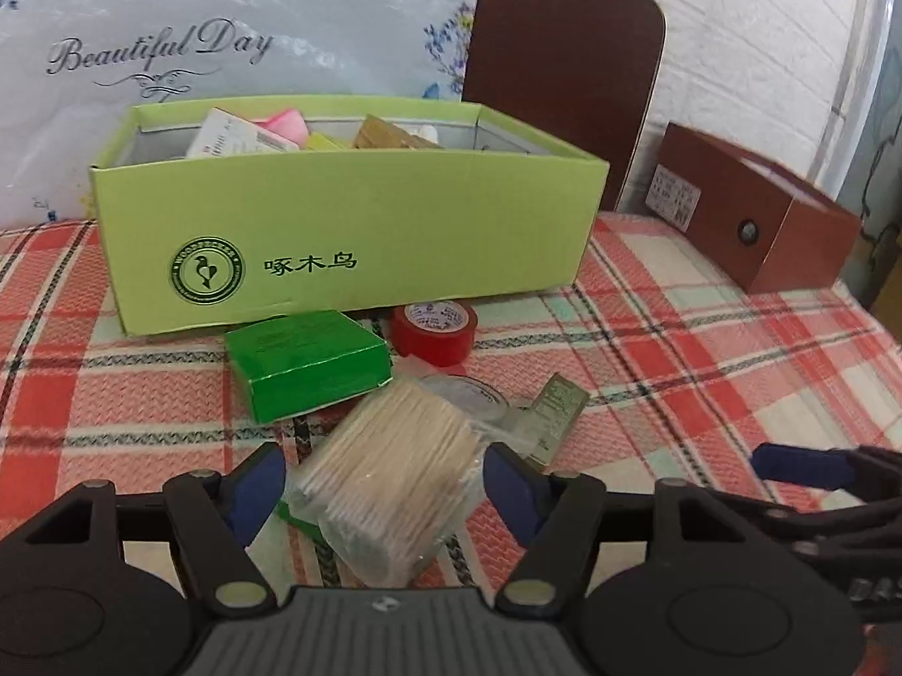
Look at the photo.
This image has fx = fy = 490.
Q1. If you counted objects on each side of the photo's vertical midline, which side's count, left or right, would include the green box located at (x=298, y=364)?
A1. left

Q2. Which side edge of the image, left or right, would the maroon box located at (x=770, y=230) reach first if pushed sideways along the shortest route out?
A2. right

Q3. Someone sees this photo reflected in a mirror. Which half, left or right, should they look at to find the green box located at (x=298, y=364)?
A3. right

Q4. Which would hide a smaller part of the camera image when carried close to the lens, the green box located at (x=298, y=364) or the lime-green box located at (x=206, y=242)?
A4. the green box

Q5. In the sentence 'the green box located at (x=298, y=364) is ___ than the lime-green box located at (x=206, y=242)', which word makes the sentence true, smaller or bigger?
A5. smaller

